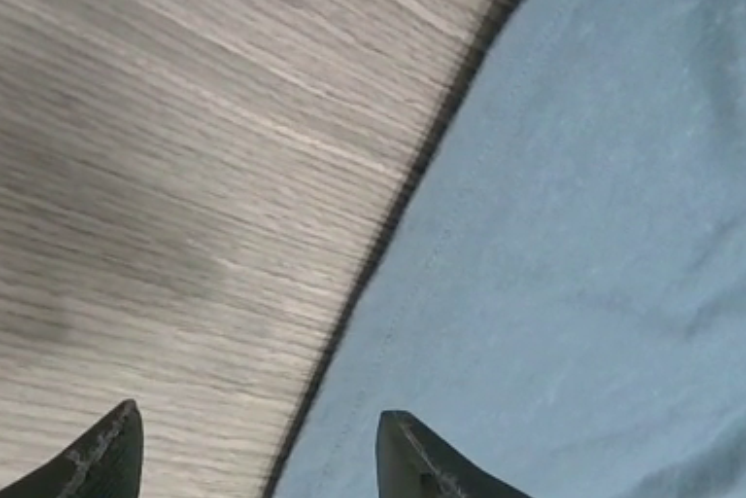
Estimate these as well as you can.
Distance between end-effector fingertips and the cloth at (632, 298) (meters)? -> 0.157 m
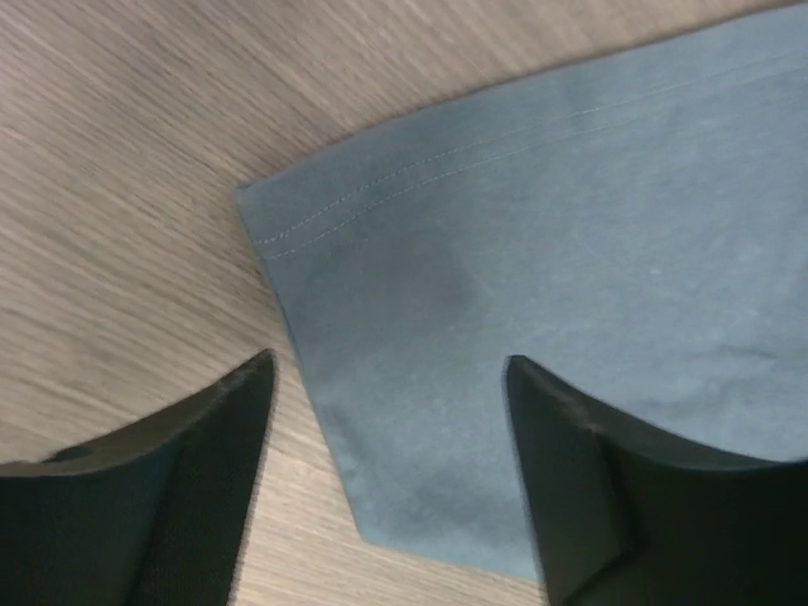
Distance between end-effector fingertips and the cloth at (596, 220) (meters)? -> 0.091 m
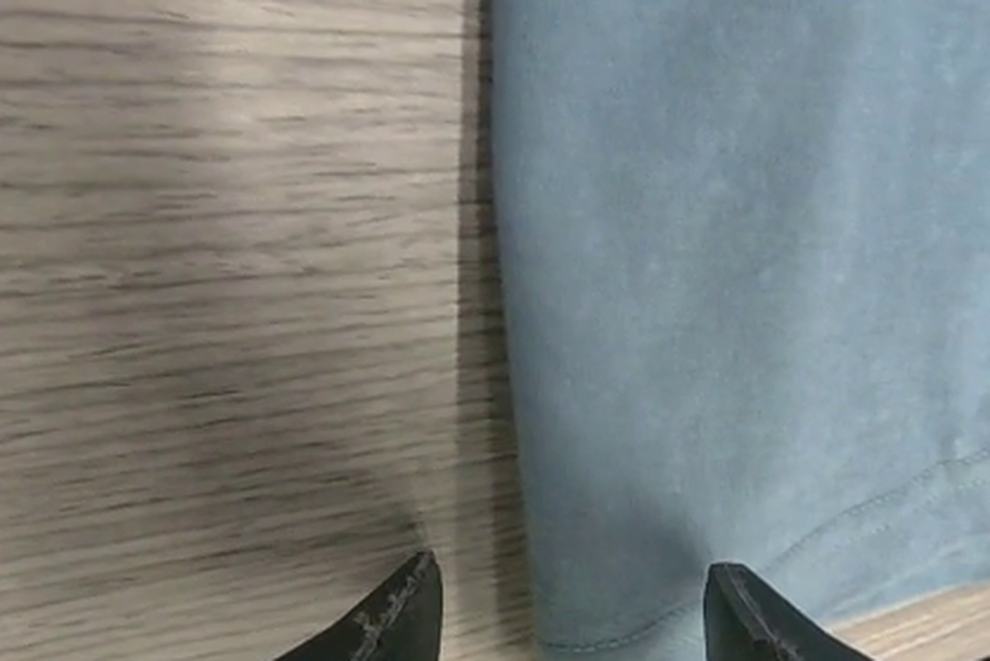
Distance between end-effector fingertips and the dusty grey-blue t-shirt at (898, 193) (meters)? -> 0.085 m
